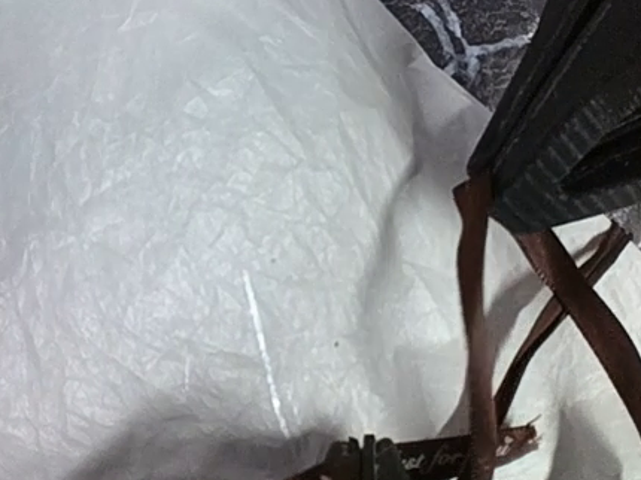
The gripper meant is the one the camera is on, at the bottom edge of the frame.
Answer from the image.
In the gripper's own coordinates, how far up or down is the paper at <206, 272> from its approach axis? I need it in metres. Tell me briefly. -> Move 0.035 m up.
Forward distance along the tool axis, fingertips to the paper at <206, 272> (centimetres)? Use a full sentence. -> The gripper's remaining advance to be level with the paper at <206, 272> is 1.6 cm.
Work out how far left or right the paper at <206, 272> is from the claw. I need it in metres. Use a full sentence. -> Taken left-right from the claw, the paper at <206, 272> is located 0.030 m left.
